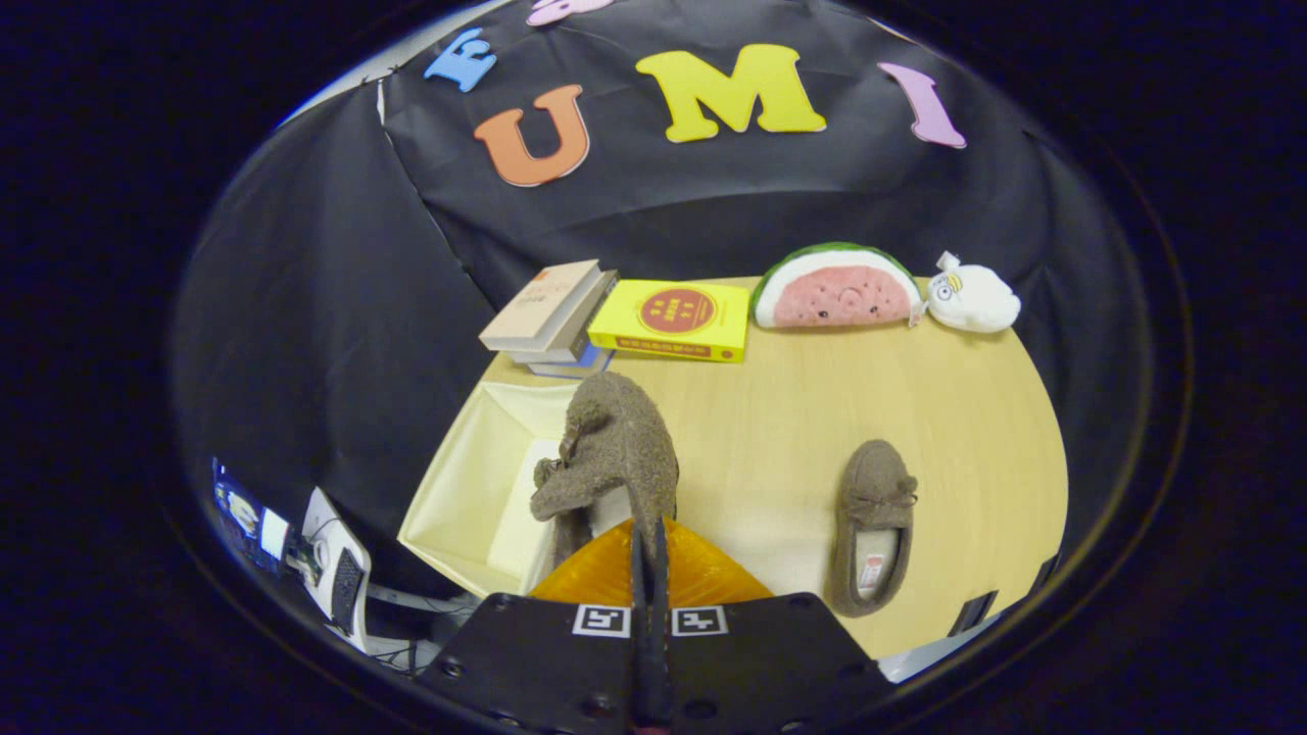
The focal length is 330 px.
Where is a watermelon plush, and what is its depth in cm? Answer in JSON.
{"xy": [835, 287], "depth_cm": 44.7}
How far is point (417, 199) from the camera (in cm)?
67.0
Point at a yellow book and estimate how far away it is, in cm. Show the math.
Location: (674, 320)
Endpoints: (598, 310), (748, 326)
Span in the image = sqrt((748 - 598)^2 + (326 - 310)^2) = 151 px
Physical span: about 26.3 cm
Depth = focal length * physical span / span in the image = 330 * 26.3 / 151 = 57.5 cm
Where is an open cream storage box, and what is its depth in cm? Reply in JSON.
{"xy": [461, 491], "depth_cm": 33.0}
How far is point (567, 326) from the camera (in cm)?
56.5
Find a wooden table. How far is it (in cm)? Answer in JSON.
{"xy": [776, 429], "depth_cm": 41.2}
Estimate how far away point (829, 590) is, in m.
0.23
